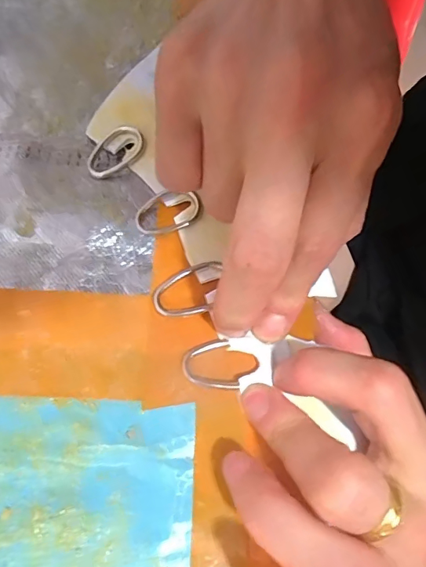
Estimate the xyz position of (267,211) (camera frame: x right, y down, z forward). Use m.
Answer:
(0.016, -0.021, 0.131)

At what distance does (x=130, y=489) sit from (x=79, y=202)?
0.387 feet

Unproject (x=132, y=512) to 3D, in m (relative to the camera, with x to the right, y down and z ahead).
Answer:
(-0.027, 0.077, 0.153)

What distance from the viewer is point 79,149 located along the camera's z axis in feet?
0.705

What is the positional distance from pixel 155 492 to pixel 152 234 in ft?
0.332

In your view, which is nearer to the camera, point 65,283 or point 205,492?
point 205,492

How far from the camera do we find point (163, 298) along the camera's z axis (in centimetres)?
18.4

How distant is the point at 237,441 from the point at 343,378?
0.047 meters

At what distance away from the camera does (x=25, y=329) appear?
0.176 meters

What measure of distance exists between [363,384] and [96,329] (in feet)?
0.331

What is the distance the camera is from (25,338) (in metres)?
0.175

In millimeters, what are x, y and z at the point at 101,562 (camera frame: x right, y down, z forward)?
(-36, 90, 146)

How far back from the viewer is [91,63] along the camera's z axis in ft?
0.772

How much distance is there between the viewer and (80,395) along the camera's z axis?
0.169m

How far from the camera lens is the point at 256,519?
0.423ft

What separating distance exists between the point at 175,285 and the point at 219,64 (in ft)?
0.278

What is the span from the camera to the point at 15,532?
0.149 m

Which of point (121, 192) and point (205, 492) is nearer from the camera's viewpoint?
point (205, 492)

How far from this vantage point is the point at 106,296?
0.608 feet

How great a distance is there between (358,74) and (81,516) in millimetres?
161

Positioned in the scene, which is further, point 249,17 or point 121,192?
point 121,192
